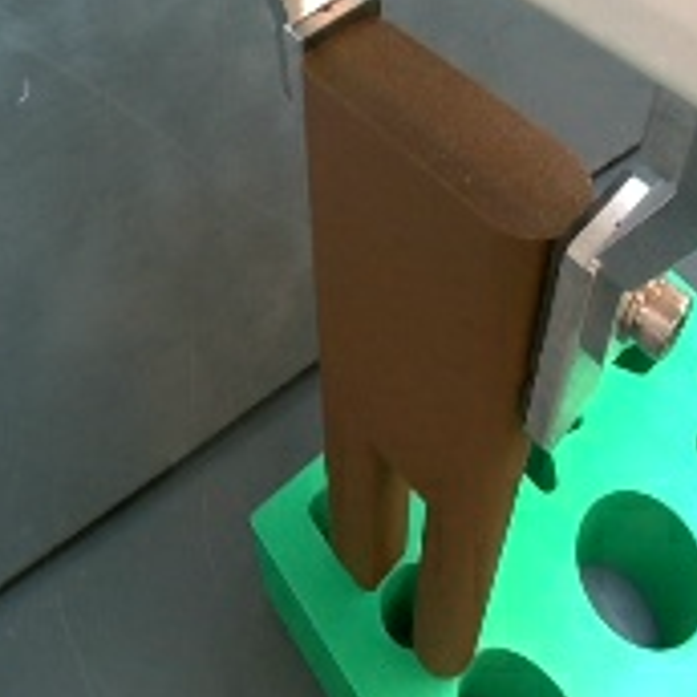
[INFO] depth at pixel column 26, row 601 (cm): 29.4
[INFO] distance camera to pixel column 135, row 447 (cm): 31.3
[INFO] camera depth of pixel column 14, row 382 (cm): 28.5
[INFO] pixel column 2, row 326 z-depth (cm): 28.1
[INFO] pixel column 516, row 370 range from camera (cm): 12.4
